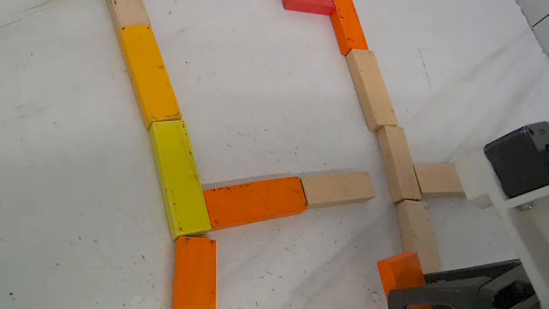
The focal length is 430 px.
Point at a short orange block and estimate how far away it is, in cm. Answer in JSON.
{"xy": [274, 198], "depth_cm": 35.3}
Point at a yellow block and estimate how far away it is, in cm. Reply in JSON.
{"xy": [169, 132], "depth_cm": 34.1}
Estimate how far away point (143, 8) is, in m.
0.38
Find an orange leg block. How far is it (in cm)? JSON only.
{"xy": [400, 269], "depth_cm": 31.2}
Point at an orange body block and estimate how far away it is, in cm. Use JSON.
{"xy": [350, 35], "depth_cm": 47.3}
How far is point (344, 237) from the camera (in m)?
0.38
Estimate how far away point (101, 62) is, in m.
0.36
